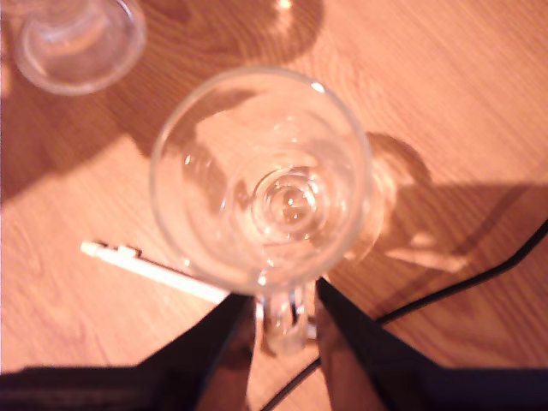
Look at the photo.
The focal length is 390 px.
From the camera's point of view, which is nearer: point (474, 156) or point (527, 387)? -> Point (527, 387).
From the camera's point of view, which is nearer: point (155, 82) or point (521, 350)? -> Point (521, 350).
From where this photo was taken, how far away is point (289, 24)? -> About 9.0in.
what is distance of point (330, 31) to the camera -> About 8.9in.
Estimate how far from the lens point (173, 94) is. -> About 9.2in.
Say how far point (289, 24) is from point (330, 31). -> About 0.9in.
